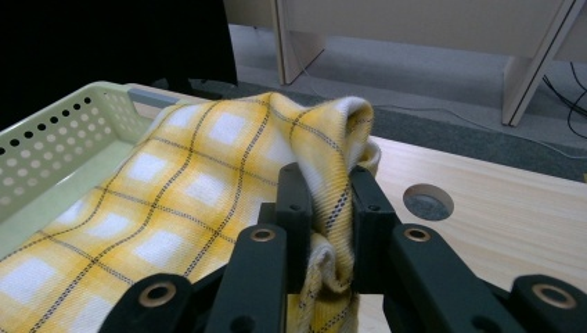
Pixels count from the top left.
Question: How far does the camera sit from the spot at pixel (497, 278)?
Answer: 0.251 metres

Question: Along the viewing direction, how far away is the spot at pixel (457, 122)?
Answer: 1.481 metres

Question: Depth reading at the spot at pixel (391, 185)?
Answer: 0.333 metres

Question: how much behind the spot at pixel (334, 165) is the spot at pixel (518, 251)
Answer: 0.182 metres

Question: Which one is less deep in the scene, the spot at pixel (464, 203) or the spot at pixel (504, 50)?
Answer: The spot at pixel (464, 203)

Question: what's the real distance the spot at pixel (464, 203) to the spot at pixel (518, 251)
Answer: 0.062 metres

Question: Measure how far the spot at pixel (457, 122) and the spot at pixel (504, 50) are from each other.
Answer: 0.358 metres

